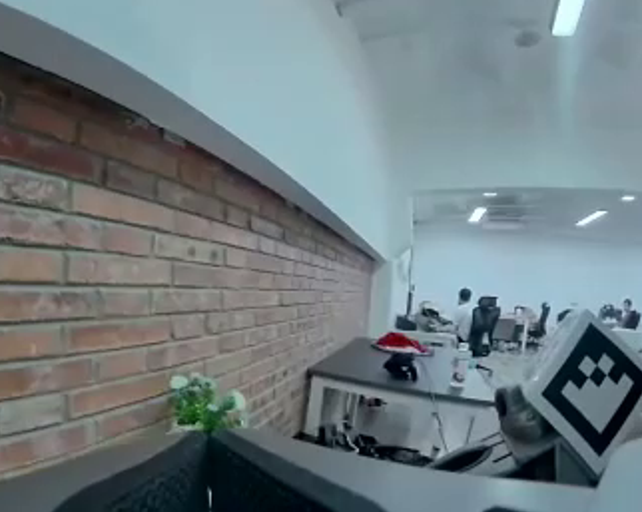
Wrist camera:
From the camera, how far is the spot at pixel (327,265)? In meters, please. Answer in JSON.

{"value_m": 1.690}

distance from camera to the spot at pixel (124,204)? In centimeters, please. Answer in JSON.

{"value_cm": 46.5}

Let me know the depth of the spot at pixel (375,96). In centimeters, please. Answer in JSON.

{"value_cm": 264.0}

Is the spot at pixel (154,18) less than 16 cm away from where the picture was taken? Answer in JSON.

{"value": false}

